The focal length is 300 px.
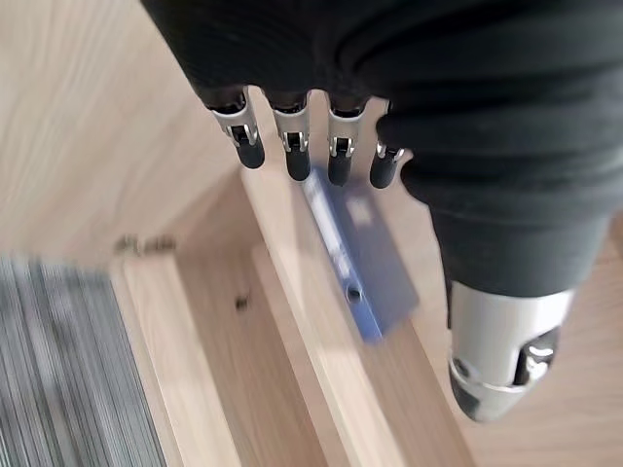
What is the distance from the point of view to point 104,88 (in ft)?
0.926

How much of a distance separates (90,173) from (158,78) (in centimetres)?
16.8

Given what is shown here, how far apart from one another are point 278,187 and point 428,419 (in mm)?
447

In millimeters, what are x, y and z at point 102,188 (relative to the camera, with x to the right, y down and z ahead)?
(-280, -82, 397)

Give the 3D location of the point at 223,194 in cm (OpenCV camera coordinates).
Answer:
(-14.5, -8.7, 46.4)

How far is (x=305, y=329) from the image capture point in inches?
14.45

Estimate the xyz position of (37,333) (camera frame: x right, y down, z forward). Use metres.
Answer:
(-0.482, 0.140, 0.522)

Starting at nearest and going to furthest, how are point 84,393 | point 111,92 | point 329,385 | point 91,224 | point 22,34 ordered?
point 22,34, point 111,92, point 329,385, point 91,224, point 84,393

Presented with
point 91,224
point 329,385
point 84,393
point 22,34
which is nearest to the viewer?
point 22,34

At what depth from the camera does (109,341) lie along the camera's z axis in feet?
1.961

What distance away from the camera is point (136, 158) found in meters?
0.364

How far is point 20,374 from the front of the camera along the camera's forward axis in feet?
1.591

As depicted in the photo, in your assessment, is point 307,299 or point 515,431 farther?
point 515,431

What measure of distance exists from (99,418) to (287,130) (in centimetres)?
64.9

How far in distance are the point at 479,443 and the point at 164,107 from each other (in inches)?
29.47

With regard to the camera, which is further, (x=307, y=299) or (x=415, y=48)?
(x=307, y=299)

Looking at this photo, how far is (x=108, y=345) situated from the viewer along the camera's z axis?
595 millimetres

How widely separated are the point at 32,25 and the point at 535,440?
86.2 cm

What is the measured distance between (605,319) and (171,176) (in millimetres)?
702

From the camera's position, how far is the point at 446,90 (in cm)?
5.0

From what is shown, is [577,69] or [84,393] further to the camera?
[84,393]

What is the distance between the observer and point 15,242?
0.467m

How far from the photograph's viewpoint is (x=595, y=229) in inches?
2.12
